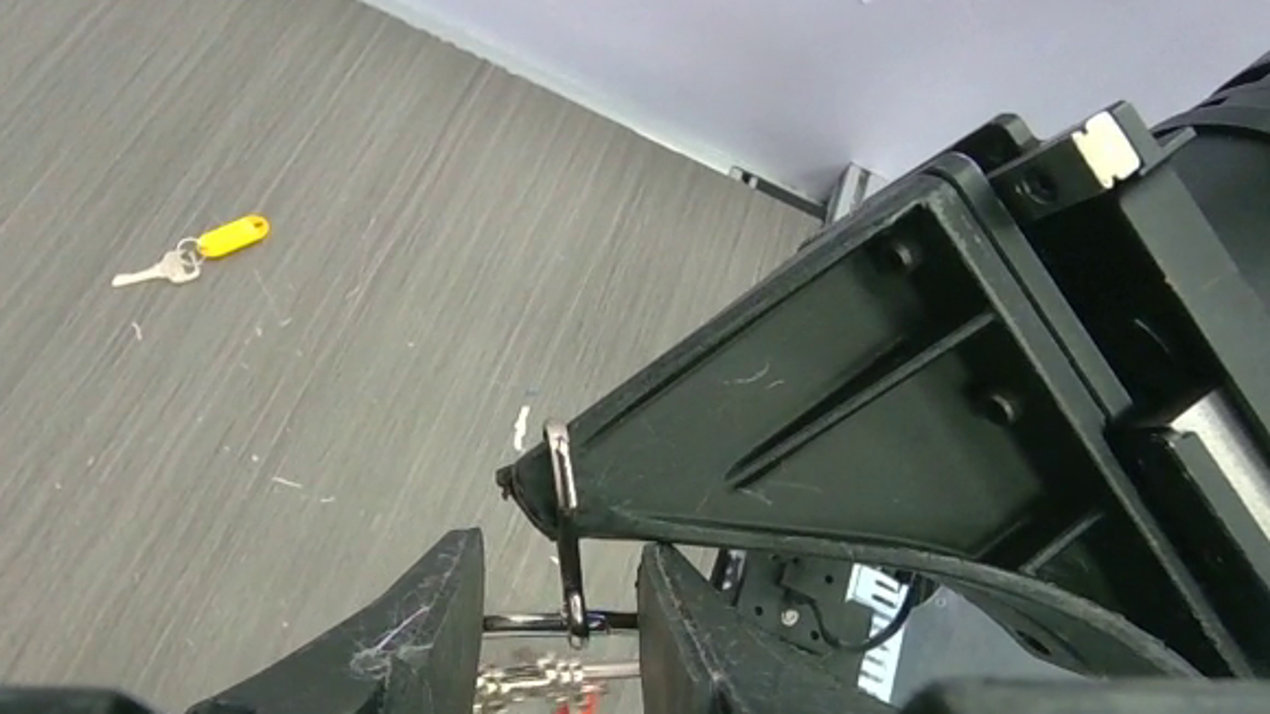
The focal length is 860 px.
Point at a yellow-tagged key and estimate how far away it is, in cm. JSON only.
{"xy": [246, 231], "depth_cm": 56.8}
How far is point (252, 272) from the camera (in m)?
0.564
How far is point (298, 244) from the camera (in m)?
0.579
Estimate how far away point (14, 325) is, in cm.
51.6
